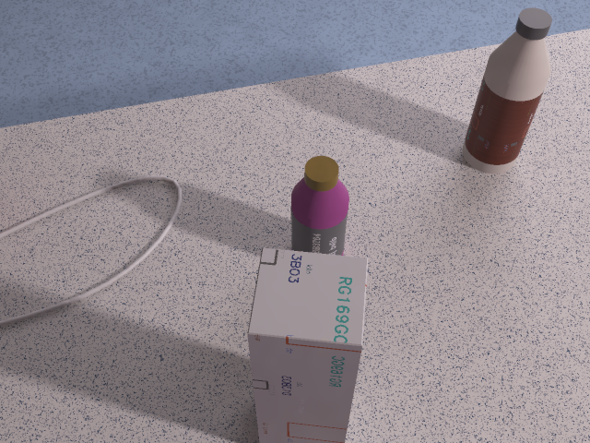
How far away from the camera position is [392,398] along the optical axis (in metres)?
0.633

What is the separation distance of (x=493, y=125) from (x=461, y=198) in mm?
87

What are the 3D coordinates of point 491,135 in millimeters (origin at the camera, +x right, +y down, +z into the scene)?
(206, -90, 740)

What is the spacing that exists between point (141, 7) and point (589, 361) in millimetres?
1747

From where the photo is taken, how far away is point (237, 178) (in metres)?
0.780

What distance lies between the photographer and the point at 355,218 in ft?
2.458

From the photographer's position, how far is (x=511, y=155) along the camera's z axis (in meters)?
0.764

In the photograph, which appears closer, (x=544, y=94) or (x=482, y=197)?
(x=482, y=197)

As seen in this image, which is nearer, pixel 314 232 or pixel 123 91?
pixel 314 232

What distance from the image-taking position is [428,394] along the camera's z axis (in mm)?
635

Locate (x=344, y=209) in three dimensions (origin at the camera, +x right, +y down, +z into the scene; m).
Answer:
(0.045, -0.011, 0.639)

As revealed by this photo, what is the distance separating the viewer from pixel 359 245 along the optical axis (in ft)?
2.393

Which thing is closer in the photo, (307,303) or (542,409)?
(307,303)

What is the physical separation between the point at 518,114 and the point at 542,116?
14.5cm

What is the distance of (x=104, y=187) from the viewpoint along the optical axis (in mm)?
772

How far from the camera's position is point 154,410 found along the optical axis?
626mm

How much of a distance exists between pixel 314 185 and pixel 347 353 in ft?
0.693
